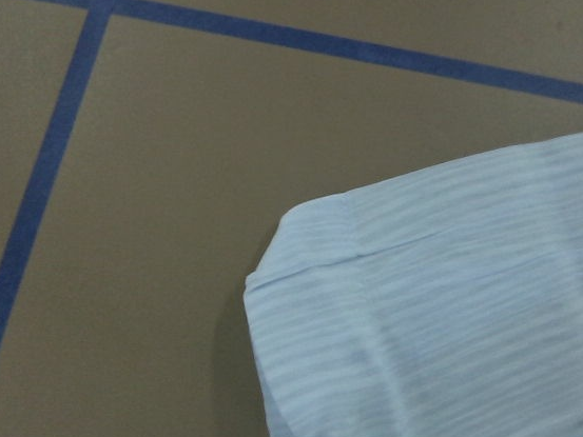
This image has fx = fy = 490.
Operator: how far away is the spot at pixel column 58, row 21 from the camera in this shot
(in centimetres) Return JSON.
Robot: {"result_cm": 21.5}
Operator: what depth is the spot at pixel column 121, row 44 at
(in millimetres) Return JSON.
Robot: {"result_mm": 214}
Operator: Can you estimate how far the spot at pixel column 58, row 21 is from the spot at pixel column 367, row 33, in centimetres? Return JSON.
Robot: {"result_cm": 13.5}
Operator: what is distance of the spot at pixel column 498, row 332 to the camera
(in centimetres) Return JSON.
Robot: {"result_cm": 18.1}
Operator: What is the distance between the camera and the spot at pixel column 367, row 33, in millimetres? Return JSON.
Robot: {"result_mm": 219}
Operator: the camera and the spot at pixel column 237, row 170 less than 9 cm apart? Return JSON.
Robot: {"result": false}
